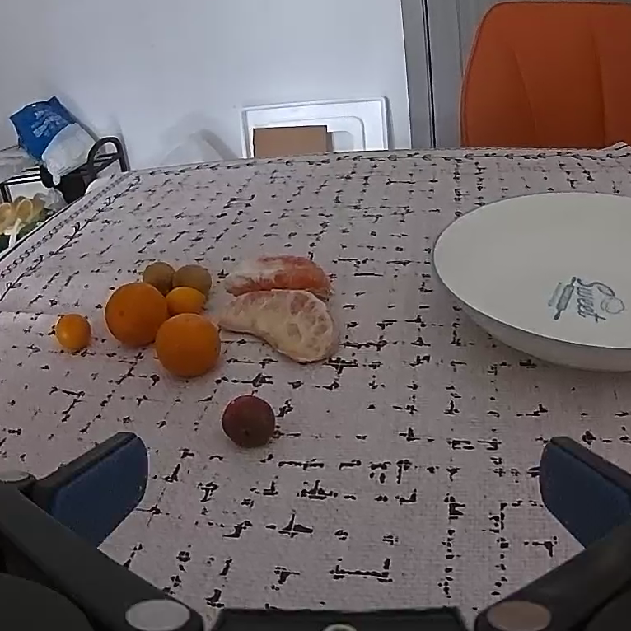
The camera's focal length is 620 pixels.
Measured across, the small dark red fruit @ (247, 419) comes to 1.1 inches.
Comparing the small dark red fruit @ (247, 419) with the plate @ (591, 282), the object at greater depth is the plate.
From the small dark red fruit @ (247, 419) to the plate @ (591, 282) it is 9.7 inches.
